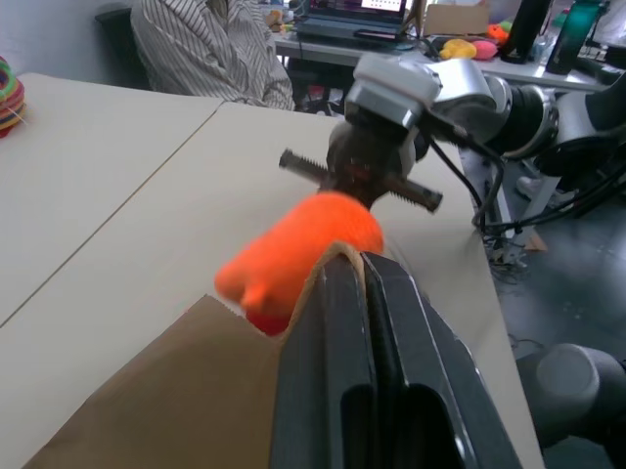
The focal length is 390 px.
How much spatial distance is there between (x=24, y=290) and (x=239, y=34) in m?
0.804

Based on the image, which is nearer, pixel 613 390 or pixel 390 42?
pixel 613 390

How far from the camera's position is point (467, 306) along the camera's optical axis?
0.361 m

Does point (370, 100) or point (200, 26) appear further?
point (200, 26)

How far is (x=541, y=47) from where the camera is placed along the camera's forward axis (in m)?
1.091

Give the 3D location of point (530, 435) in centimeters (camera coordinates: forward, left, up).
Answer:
(26.6, -15.4, -13.9)

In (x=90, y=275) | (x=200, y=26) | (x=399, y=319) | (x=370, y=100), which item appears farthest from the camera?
(x=200, y=26)

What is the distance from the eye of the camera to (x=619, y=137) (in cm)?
33.8

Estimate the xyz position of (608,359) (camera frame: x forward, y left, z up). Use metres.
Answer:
(0.389, -0.305, -0.125)

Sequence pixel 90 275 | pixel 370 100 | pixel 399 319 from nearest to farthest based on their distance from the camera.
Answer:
pixel 399 319 → pixel 370 100 → pixel 90 275

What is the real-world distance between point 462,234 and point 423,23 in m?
0.939

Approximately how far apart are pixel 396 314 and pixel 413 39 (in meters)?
1.250

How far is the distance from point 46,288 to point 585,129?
1.663ft

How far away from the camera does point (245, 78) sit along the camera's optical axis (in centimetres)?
99.0

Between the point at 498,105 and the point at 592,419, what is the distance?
0.317 metres

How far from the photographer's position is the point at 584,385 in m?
0.373

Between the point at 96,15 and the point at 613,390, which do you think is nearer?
the point at 613,390

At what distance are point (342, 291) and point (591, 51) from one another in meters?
1.374

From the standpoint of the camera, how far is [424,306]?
0.228ft

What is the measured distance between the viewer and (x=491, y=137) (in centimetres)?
36.9

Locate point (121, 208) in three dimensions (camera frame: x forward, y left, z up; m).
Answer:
(0.442, 0.216, 0.032)

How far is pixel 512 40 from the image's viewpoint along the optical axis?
107.3cm

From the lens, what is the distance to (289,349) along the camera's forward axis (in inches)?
2.61
